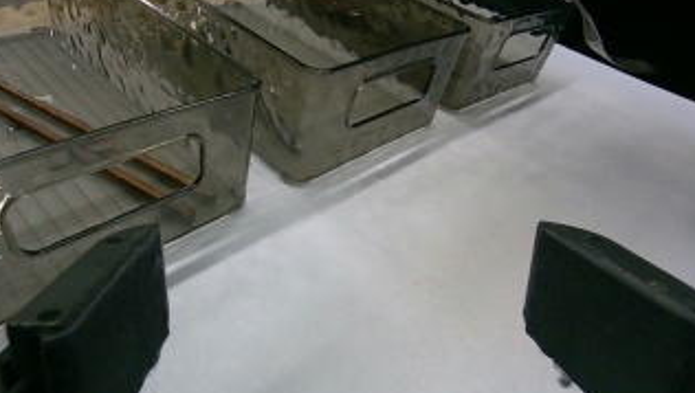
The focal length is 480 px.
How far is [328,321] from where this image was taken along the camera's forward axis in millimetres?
219

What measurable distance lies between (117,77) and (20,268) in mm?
184

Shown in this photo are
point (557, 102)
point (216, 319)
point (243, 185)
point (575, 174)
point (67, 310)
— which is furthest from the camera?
point (557, 102)

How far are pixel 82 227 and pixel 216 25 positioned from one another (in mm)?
137

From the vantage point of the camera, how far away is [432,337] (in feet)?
0.742

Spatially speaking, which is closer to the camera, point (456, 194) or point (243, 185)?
point (243, 185)

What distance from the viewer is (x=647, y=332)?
7.4 cm

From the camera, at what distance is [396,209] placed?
29.3cm

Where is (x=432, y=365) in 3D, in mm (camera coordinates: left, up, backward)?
(-38, -76, -214)

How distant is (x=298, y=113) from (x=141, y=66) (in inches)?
4.33

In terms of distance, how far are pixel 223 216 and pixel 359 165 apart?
103mm

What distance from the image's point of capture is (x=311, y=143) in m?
0.272

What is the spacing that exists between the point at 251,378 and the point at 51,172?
0.109m

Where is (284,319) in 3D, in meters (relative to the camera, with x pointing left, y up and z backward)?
(0.029, -0.056, -0.214)

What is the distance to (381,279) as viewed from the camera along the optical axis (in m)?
0.246

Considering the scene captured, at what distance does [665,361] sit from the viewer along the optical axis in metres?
0.072

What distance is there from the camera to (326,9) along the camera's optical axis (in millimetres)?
435

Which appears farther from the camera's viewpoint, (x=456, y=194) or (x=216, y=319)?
(x=456, y=194)

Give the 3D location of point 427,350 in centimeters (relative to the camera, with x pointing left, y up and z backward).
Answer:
(-3.6, -7.1, -22.0)

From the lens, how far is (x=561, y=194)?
344mm

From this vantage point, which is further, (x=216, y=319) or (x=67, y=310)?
(x=216, y=319)

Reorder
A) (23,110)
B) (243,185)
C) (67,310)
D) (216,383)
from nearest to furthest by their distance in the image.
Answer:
(67,310) < (216,383) < (243,185) < (23,110)

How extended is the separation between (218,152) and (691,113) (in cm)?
50.1
